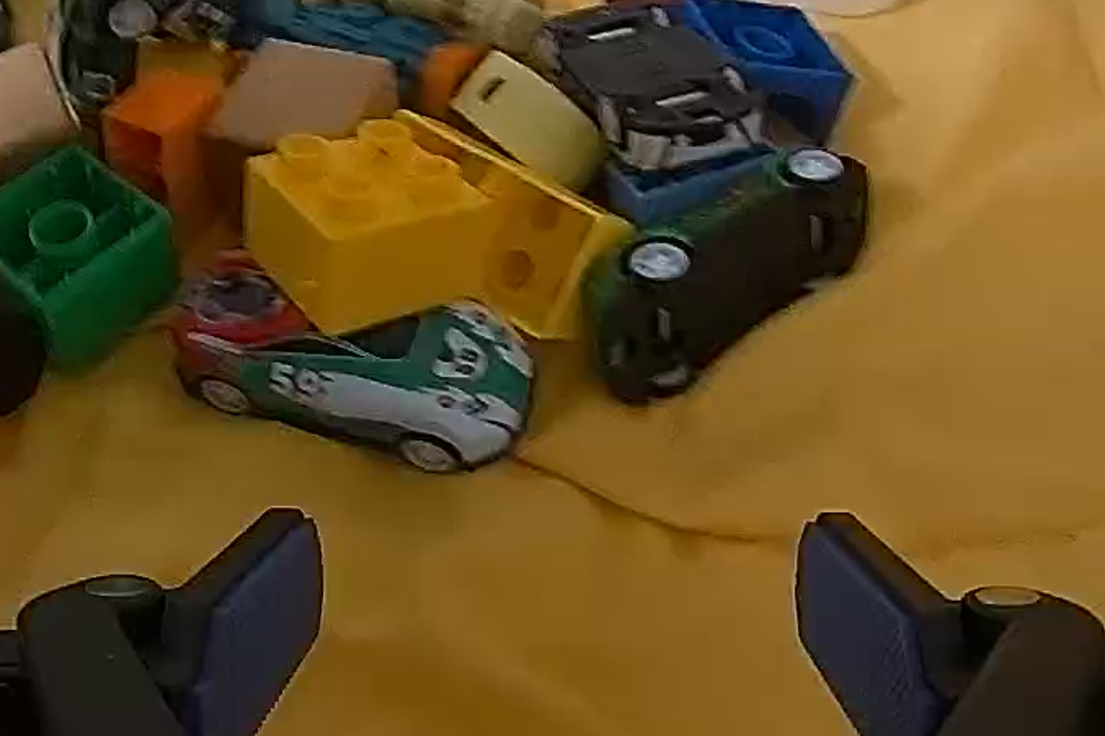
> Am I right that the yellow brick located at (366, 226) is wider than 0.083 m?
no
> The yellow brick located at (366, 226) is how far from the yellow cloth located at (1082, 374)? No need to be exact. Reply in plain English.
The segment joining the yellow cloth located at (1082, 374) and the yellow brick located at (366, 226) has a length of 0.14 m.
